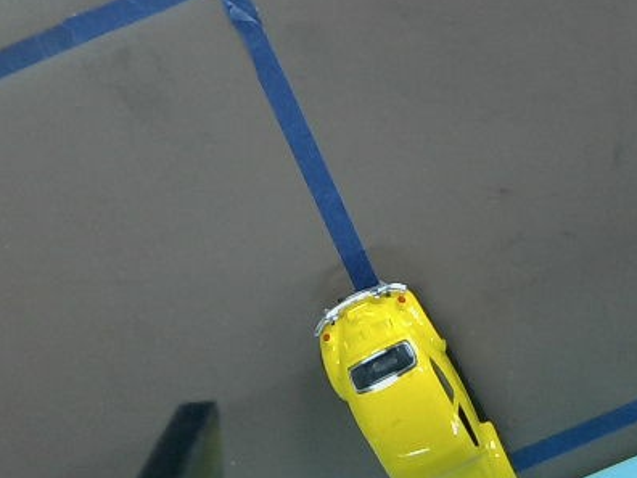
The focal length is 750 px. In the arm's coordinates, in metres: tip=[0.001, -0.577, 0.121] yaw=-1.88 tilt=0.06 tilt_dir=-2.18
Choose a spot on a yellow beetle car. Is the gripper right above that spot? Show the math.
Yellow beetle car: at (415, 432)
Spot straight below the gripper: (395, 240)
Error right in the image ≈ 0.003 m
Error up in the image ≈ -0.063 m
Image right, in the arm's axes = (cos(yaw), sin(yaw)) = (cos(-1.88), sin(-1.88)) = (-0.304, -0.953)
Image up, in the arm's axes = (-sin(yaw), cos(yaw)) = (0.953, -0.304)
Move = error right × image right + error up × image up = 0.003 × (-0.304, -0.953) + (-0.063) × (0.953, -0.304) = (-0.061, 0.016) m
Target = tip + move = (0.001, -0.577) + (-0.061, 0.016) = (-0.060, -0.561) m
Distance to move = √((-0.061)² + 0.016²) = 0.063 m
Lined up (within 0.02 m)? 0.063 ≥ 0.02, so no
